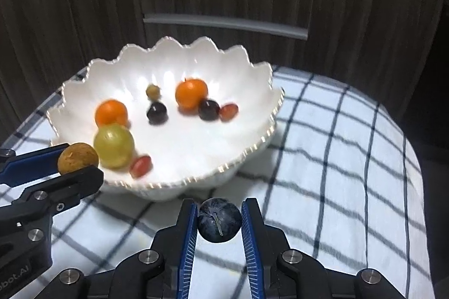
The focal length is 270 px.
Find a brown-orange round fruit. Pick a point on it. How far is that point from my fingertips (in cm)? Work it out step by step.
Where the fingertips would meet: at (221, 208), depth ≈ 12.9 cm
Brown-orange round fruit: at (189, 92), depth ≈ 34.1 cm
Forward = object depth - fingertip depth = 34.1 - 12.9 = 21.2 cm
Right of the fingertips ≈ -3.9 cm
Down from the fingertips ≈ -9.3 cm
Straight-line distance = √(forward² + right² + down²) = √(21.2² + (-3.9)² + (-9.3)²) = 23.5 cm
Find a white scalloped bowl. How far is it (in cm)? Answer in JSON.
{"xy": [192, 151], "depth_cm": 31.3}
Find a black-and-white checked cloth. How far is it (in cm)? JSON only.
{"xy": [338, 179], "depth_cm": 27.9}
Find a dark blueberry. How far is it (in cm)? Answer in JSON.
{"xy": [218, 219], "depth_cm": 11.4}
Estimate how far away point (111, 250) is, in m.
0.226
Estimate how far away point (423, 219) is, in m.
0.223
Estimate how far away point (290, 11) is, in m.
0.723
